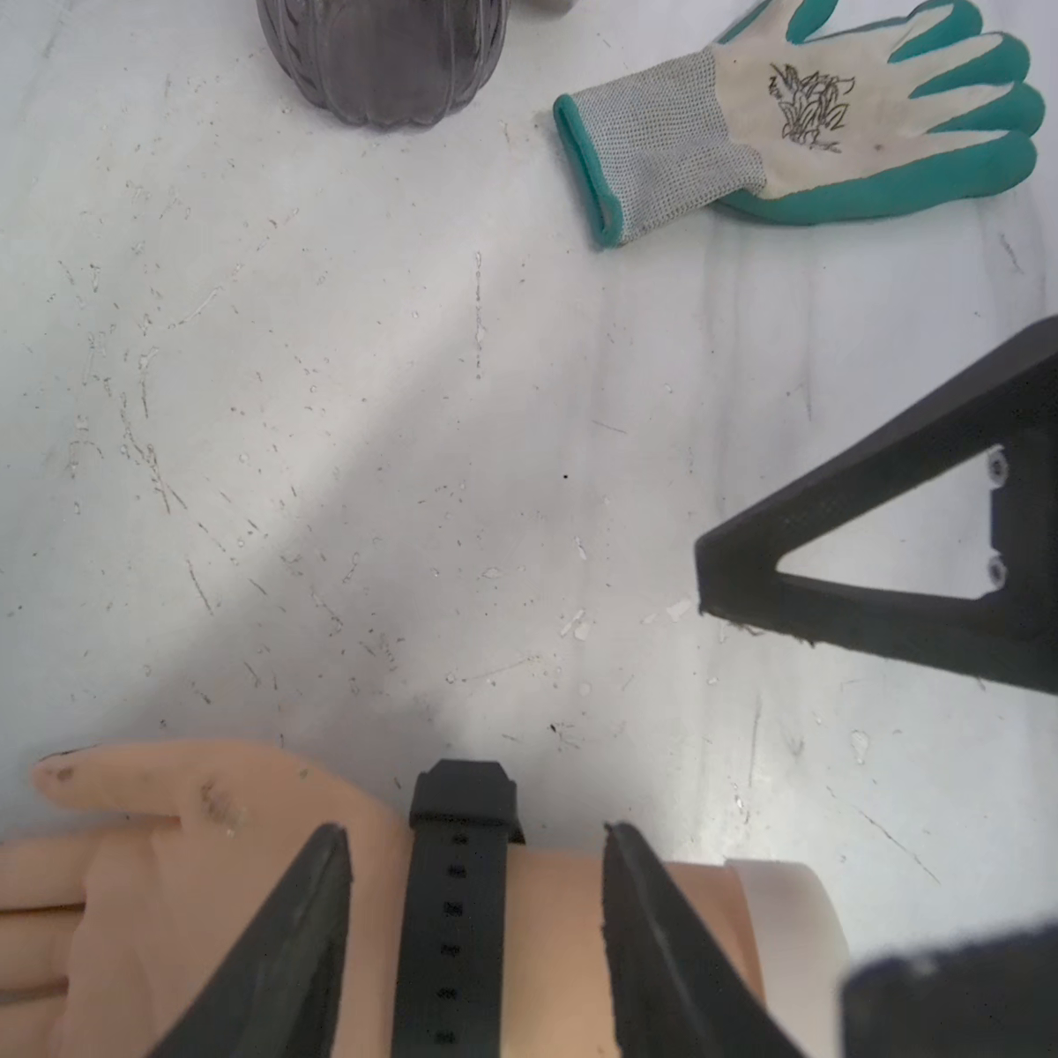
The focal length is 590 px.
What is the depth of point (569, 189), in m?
0.257
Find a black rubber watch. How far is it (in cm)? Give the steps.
Pixel: (458, 942)
Endpoints: (405, 906), (503, 914)
Size in pixels = √((503 − 405)² + (914 − 906)²) = 98 px
Real size ≈ 2.2 cm
Distance from the camera = focal length × real size ÷ size in pixels = 590 × 2.2 ÷ 98 = 13.2 cm
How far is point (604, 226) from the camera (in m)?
0.248
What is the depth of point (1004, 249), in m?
0.272
